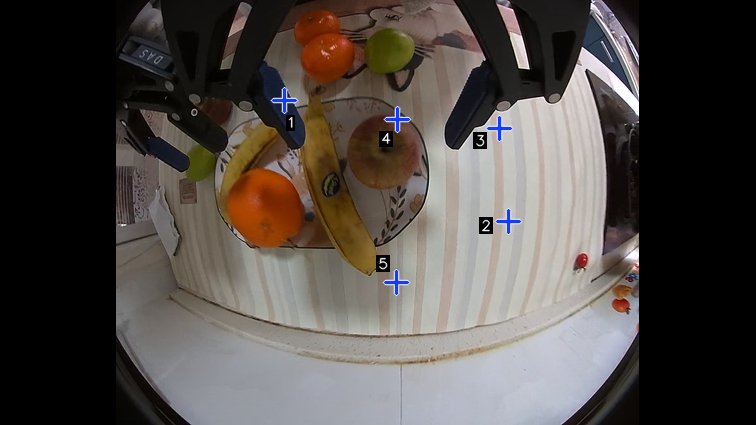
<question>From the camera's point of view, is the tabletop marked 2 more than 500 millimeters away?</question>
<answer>nope</answer>
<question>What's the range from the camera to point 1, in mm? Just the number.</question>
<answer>81</answer>
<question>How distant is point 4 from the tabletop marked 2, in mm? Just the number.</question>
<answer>187</answer>
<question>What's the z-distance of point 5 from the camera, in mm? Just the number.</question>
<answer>235</answer>
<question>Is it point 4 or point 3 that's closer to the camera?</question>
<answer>point 4</answer>
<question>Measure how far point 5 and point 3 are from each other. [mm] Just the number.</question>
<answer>236</answer>
